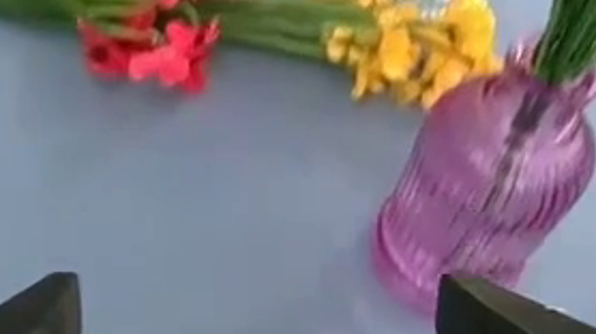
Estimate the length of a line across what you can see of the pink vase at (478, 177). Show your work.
True size ≈ 5.7 cm
Opposite edges: (414, 144), (563, 220)
Size in pixels = sqrt((563 - 414)^2 + (220 - 144)^2) = 167 px
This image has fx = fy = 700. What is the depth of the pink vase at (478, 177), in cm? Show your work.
Distance = focal length * true size / size in pixels = 700 * 5.7 / 167 = 23.9 cm
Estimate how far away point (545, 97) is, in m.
0.211
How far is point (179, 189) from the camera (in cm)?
33.5
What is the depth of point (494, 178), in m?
0.229
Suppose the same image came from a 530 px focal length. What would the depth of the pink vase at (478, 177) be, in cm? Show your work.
Distance = focal length * true size / size in pixels = 530 * 5.7 / 167 = 18.1 cm
